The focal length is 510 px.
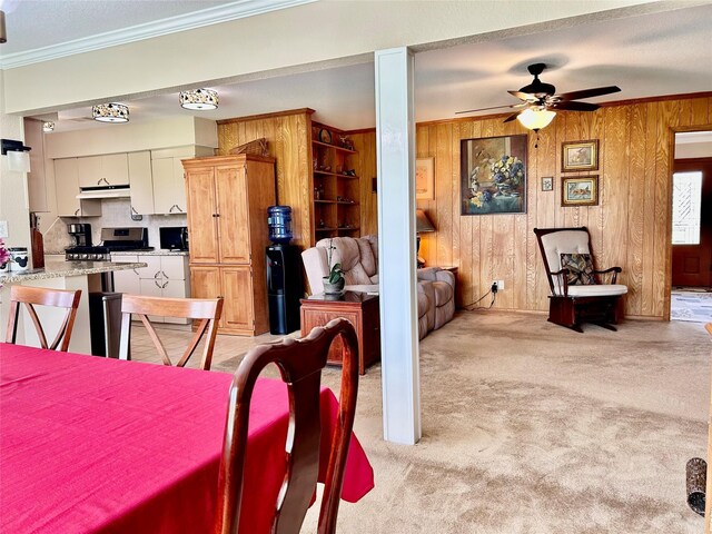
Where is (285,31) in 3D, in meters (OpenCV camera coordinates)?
(-0.38, -1.27, 2.74)

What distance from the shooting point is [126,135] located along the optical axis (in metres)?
6.25

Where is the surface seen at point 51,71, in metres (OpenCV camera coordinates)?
(-2.13, -1.37, 3.57)

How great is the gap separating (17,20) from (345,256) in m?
3.19

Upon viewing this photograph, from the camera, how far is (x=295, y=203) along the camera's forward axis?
5.78m

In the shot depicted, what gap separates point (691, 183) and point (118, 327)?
28.8 ft

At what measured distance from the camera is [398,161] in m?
2.56

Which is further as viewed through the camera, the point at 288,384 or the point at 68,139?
the point at 68,139

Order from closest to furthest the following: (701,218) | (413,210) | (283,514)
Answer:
(283,514)
(413,210)
(701,218)

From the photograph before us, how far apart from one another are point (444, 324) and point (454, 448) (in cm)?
308

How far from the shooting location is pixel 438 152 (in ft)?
21.3

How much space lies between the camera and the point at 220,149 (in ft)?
20.4

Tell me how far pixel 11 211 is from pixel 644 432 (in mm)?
4461

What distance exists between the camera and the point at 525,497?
2.15m

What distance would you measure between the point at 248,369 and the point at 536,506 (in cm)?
181

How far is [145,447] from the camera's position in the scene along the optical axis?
1034 mm

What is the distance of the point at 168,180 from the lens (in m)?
6.12

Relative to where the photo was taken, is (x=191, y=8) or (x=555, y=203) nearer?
(x=191, y=8)

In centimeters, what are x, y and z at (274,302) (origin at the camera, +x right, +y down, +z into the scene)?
(-88, 38, 544)

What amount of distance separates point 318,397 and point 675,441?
8.26 feet

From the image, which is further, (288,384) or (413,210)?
(413,210)

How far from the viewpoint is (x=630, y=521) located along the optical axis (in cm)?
196

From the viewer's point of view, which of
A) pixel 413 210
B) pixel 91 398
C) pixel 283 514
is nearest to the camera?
pixel 283 514
